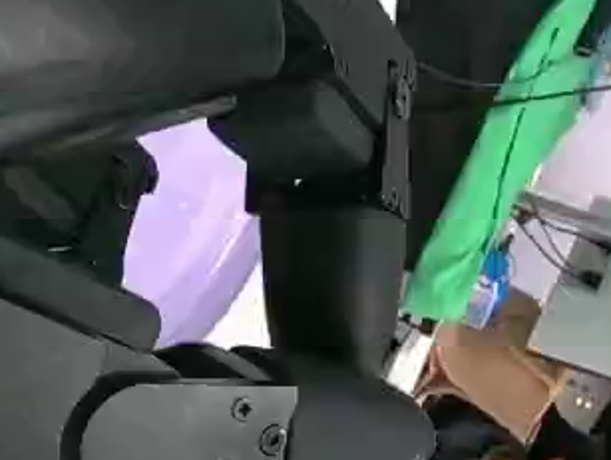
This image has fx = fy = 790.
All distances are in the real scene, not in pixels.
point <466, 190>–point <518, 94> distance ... 13.2cm
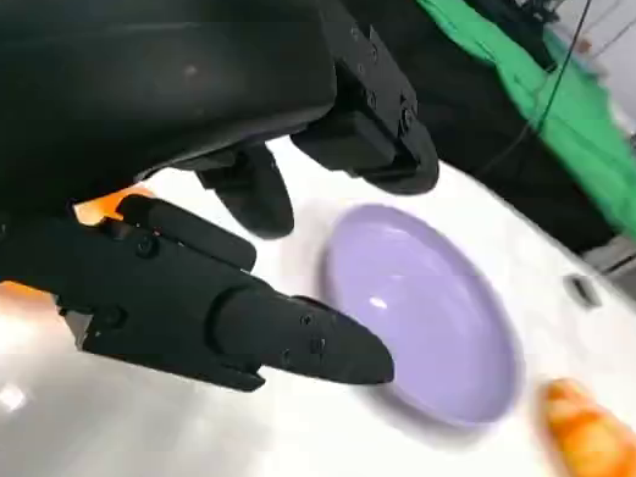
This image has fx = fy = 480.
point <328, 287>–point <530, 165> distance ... 63.9cm
